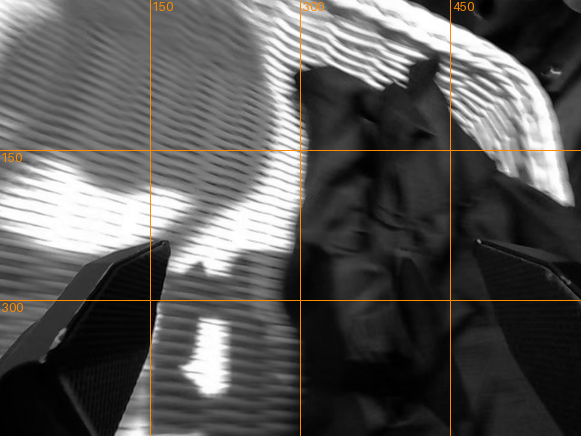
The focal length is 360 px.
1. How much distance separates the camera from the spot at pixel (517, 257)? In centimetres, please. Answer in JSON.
{"estimate_cm": 8.3}
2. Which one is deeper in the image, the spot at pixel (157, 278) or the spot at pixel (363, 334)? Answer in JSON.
{"estimate": "spot at pixel (363, 334)"}
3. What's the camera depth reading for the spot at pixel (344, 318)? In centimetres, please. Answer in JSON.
{"estimate_cm": 13.4}
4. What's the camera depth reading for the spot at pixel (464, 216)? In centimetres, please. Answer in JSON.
{"estimate_cm": 15.1}
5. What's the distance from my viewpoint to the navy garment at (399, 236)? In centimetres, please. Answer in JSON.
{"estimate_cm": 14.4}
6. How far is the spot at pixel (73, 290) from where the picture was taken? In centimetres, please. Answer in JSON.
{"estimate_cm": 7.3}
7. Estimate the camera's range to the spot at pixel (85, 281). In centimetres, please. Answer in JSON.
{"estimate_cm": 7.5}
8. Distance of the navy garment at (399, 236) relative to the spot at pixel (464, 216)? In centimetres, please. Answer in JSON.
{"estimate_cm": 3.1}
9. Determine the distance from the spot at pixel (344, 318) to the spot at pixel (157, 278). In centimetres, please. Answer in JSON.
{"estimate_cm": 7.0}
